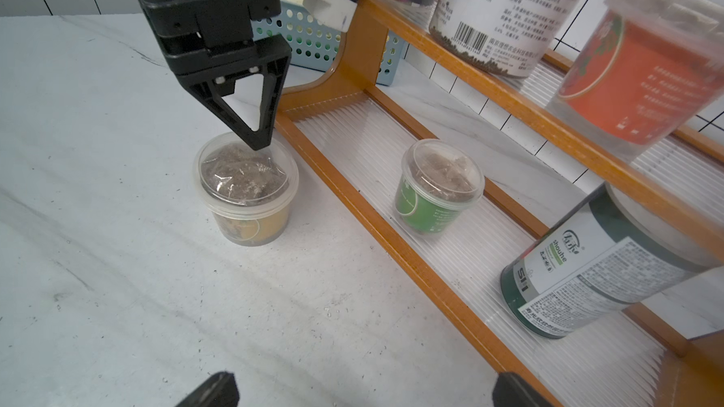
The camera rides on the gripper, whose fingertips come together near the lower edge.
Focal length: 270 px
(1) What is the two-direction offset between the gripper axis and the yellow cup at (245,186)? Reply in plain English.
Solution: Shift 9.6 centimetres to the left and 2.3 centimetres up.
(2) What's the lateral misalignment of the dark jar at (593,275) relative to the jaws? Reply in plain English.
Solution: Something like 15.8 centimetres to the right.
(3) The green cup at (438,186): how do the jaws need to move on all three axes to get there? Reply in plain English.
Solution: Estimate: 6.0 centimetres to the right, 1.5 centimetres up and 16.6 centimetres forward.
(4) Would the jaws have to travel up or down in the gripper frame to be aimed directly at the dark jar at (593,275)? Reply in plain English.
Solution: In the gripper's own frame, the vertical direction toward the dark jar at (593,275) is down.
